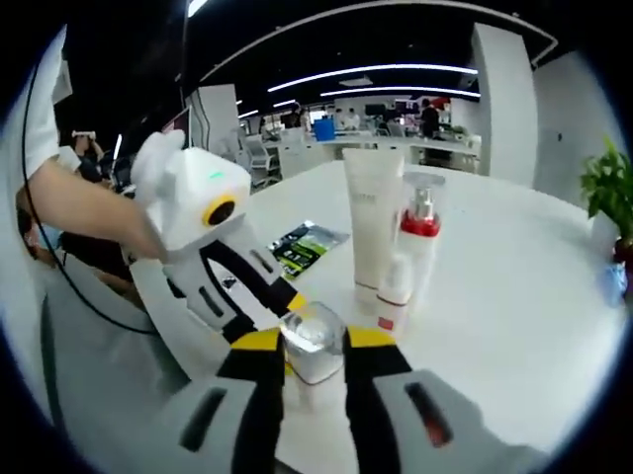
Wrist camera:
The spot at pixel (309, 189) closer than the spot at pixel (249, 167)? Reply YES or NO.

YES.

Work out how far the spot at pixel (256, 292) is from the camera's viewpoint. (in centimeters) Round it. Number only.

17

The spot at pixel (197, 281) — depth in centimeters? Round it. Number only.

13

Let me know the depth of the spot at pixel (295, 301). (in centimeters) Round it. Number only.

17

Can you measure the spot at pixel (295, 301) to the spot at pixel (309, 189) in centimeters? Round it. Number only.

59

